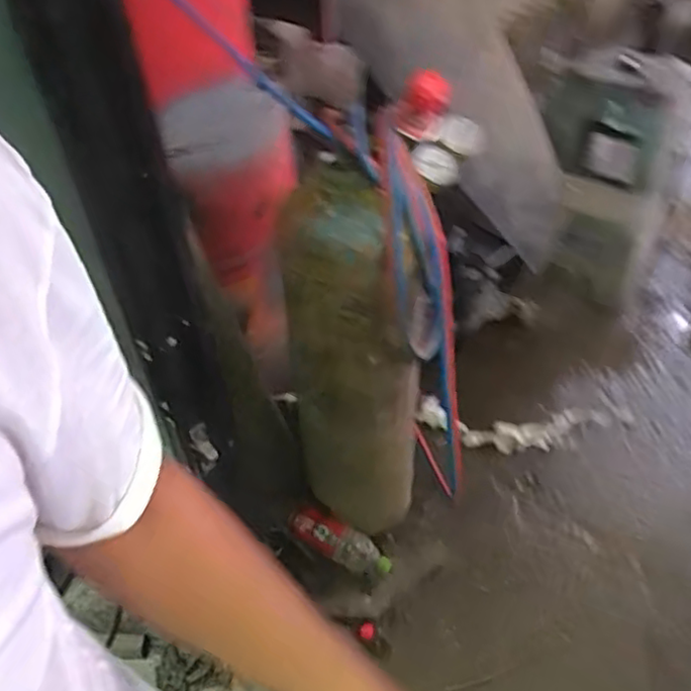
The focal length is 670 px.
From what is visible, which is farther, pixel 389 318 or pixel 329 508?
pixel 329 508

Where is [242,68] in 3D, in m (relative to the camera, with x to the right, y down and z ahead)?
(-0.148, -0.401, 0.976)

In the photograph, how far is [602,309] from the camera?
204.1 cm

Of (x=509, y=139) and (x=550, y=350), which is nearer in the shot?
(x=509, y=139)

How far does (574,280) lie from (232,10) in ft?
4.551

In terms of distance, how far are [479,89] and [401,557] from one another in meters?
1.128

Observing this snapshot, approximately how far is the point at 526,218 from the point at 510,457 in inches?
26.05

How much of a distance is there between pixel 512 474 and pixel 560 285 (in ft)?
2.320

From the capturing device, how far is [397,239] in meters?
1.066

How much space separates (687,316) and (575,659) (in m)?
1.220

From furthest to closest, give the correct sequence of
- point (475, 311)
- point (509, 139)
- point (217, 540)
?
point (475, 311), point (509, 139), point (217, 540)

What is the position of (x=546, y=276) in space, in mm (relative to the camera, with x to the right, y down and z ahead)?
(626, -216, 2105)

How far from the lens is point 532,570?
5.033ft

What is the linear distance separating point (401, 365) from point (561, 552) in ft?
2.260

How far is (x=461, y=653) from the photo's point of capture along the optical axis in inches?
55.46

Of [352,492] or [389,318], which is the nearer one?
[389,318]

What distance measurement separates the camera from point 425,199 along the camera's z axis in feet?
3.411

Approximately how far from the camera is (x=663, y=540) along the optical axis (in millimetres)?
1584

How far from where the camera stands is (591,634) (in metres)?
1.422

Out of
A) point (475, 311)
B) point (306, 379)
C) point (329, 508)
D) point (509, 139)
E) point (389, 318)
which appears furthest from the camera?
point (475, 311)

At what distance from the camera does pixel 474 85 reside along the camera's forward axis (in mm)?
1636

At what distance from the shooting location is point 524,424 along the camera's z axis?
5.852ft

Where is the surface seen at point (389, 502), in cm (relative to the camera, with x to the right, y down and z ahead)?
(10.1, 36.1, 155.1)
